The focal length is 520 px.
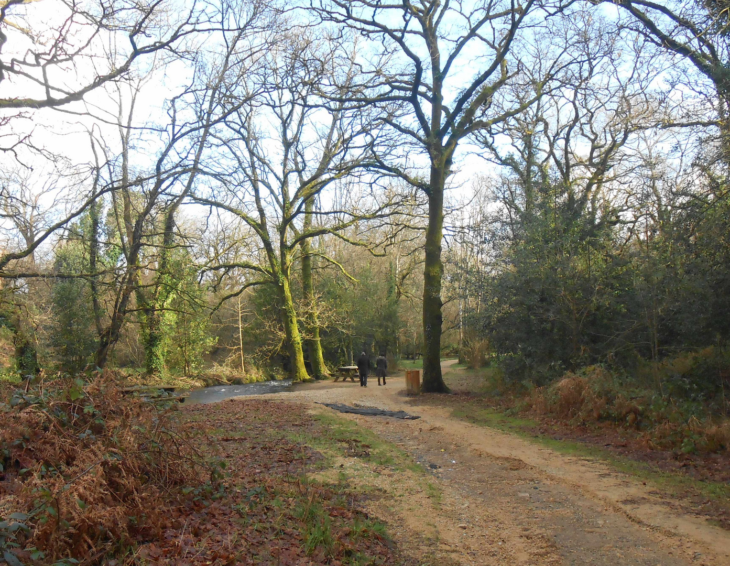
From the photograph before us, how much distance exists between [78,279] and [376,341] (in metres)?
19.7

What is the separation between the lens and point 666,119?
36.4ft

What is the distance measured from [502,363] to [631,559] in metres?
11.2

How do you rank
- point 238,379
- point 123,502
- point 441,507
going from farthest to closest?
point 238,379 → point 441,507 → point 123,502

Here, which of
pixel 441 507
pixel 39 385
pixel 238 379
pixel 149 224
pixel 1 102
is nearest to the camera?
pixel 39 385

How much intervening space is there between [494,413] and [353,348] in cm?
2271

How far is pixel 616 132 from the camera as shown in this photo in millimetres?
21234

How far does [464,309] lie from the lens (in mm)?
17391

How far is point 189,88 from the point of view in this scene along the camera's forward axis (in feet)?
46.3

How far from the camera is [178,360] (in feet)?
91.3

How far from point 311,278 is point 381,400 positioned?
44.3 ft

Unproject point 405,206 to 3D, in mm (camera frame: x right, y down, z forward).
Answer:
(1677, -3191, 21641)

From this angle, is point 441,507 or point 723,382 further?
point 723,382

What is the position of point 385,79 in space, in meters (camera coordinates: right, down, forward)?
(0.66, -6.38, 16.36)

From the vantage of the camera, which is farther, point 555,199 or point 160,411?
point 555,199

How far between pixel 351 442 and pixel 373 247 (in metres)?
15.9

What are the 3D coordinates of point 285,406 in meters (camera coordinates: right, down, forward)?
(-2.25, 3.50, 14.78)

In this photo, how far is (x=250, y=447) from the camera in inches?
330

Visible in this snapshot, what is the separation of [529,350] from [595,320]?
1941mm

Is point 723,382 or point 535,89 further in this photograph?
point 535,89

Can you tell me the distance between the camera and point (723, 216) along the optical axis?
9.25 m

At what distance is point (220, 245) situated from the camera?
23969mm

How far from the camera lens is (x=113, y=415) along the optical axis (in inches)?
206
